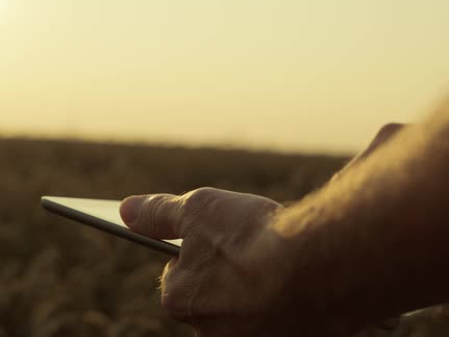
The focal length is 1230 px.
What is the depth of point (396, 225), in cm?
60.0
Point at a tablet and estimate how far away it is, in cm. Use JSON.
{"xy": [104, 220], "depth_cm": 80.6}
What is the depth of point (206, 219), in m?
0.773
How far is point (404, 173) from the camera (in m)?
0.600
